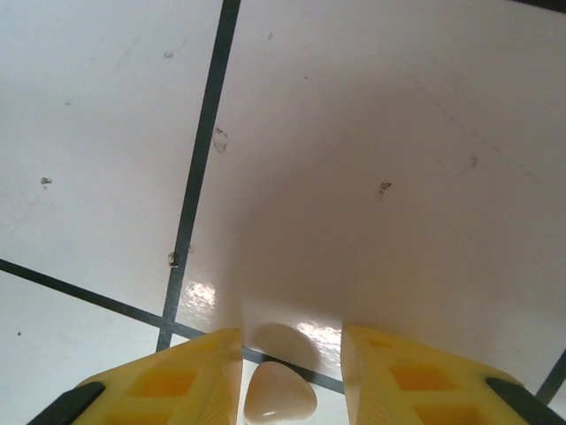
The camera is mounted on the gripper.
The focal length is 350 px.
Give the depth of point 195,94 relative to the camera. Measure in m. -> 0.081 meters
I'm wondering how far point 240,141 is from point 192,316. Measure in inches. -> 2.0 inches
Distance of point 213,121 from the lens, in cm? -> 8.3 centimeters
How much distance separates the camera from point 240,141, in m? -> 0.083 meters
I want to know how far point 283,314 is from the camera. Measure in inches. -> 3.7 inches
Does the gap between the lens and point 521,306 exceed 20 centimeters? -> No
